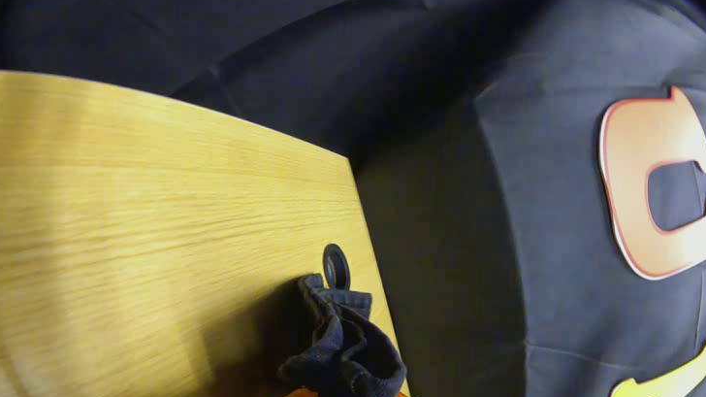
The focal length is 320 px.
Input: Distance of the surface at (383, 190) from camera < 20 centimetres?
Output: no
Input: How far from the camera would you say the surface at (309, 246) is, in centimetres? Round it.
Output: 26 centimetres
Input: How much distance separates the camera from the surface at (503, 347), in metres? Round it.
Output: 0.33 metres
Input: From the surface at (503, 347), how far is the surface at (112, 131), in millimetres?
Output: 466 millimetres
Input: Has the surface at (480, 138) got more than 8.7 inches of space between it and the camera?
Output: yes
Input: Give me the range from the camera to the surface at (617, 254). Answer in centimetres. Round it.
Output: 29 centimetres
